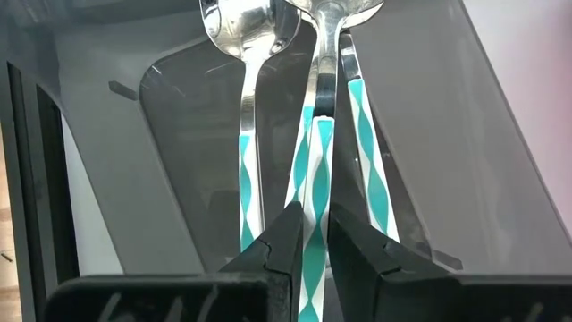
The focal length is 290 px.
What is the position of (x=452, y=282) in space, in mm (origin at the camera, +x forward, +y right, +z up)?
(38, 22, -16)

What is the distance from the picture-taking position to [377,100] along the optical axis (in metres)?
0.16

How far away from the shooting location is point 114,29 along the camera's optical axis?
0.528ft

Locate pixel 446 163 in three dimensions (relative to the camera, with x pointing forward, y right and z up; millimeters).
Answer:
(161, 88, 0)

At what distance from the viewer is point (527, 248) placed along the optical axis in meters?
0.16

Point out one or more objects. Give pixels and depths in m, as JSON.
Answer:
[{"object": "teal-and-white patterned handle", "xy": [315, 170], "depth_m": 0.101}]

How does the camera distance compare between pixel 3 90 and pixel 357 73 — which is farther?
pixel 3 90

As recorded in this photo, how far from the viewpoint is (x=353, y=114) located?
11.9 cm

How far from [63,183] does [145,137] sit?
48mm

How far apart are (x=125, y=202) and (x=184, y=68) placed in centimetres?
8.1

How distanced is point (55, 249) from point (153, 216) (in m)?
0.05

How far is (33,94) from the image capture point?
14.9 cm

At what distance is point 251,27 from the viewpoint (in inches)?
4.06

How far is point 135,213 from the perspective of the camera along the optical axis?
0.516 feet

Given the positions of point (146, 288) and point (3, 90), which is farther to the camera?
point (3, 90)

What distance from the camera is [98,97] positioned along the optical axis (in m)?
0.16

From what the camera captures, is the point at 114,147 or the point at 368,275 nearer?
the point at 368,275

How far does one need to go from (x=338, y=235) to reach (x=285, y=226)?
0.02 meters
